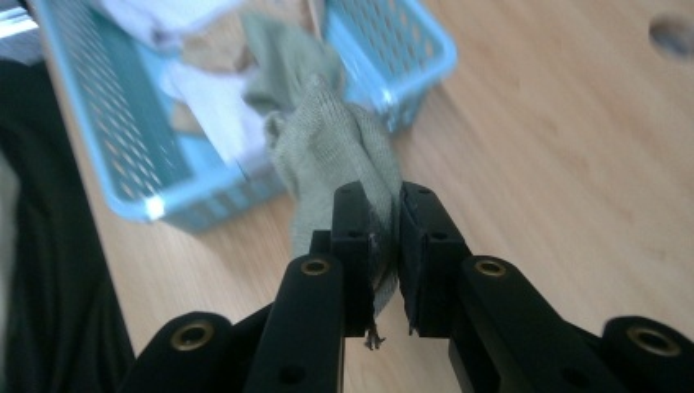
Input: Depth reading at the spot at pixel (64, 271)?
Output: I'd say 27.0 cm.
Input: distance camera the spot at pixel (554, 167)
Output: The depth is 27.8 cm.
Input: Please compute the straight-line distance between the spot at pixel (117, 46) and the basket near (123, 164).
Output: My estimate is 17.0 cm.
